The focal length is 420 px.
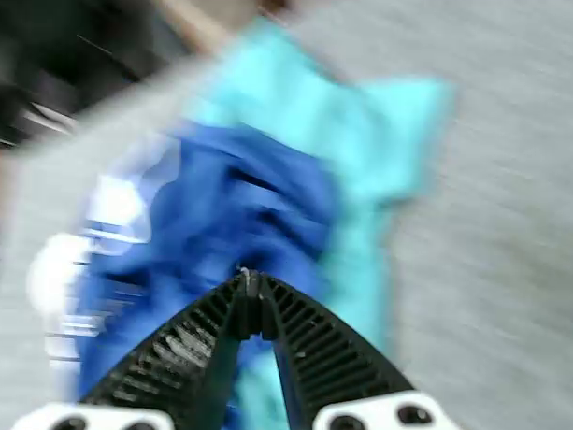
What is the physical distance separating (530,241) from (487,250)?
0.080ft

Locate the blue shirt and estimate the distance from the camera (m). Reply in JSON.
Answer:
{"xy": [222, 208], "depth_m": 0.312}

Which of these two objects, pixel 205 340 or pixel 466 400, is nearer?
pixel 205 340

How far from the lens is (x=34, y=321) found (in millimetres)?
491

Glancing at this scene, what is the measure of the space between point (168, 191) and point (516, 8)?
0.302 metres

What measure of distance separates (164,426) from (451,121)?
12.09 inches

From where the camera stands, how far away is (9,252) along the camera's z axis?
0.581 meters

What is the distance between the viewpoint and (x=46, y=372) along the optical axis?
1.457 ft

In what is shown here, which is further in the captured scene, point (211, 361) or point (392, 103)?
point (392, 103)

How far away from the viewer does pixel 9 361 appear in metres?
0.485

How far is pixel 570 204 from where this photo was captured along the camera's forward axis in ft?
0.855

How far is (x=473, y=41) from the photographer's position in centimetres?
34.1

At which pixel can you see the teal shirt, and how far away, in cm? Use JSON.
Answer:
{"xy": [370, 134], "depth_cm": 34.3}

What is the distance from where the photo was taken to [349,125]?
35.5 centimetres

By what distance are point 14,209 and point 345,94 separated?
21.06 inches

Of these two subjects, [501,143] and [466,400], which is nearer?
[466,400]

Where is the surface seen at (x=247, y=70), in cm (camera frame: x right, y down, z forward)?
(-3.9, -14.4, 42.4)

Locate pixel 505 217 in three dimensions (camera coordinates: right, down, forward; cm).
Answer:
(13.9, 0.1, 27.6)

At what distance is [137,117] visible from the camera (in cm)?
55.5
